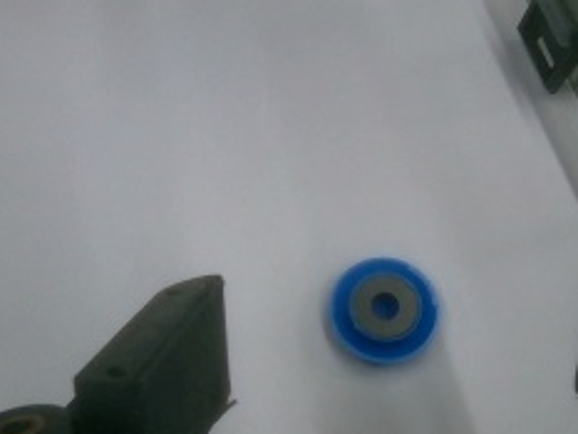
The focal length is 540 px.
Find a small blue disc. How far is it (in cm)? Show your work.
Pixel: (385, 303)
Edge pixels: (331, 311), (437, 311)
Size in pixels = 437 - 331 = 106 px
Actual size ≈ 2.8 cm
Depth = focal length × actual size / size in pixels = 540 × 2.8 / 106 = 14.3 cm
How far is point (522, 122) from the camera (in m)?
0.17
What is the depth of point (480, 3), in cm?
19.1
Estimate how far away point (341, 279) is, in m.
0.15
